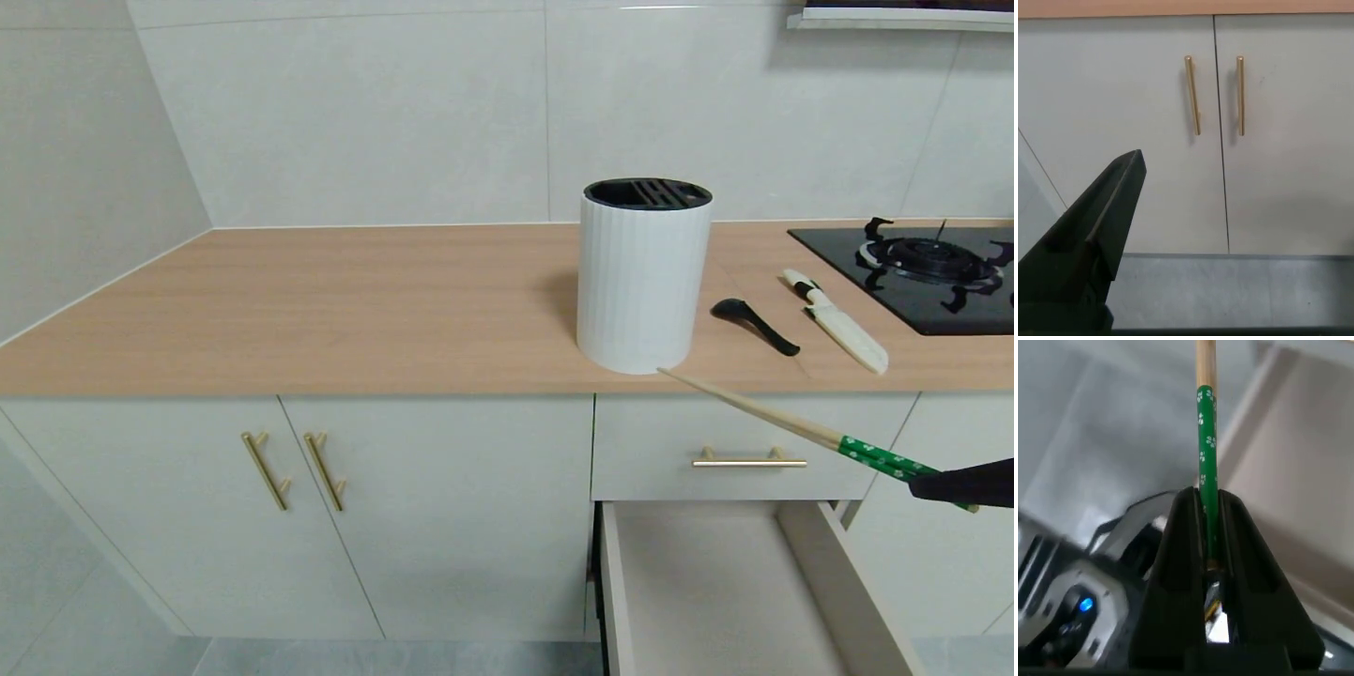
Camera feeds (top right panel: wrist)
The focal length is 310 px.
Work out how far the cabinet doors near (1214, 121) is from the camera's viewpoint.
Approx. 580mm

Estimate the camera's range to the surface at (1189, 26).
Approx. 464mm

Relative to the camera, is the surface at (1269, 242) farther off than the surface at (1293, 126)? (Y/N)
Y

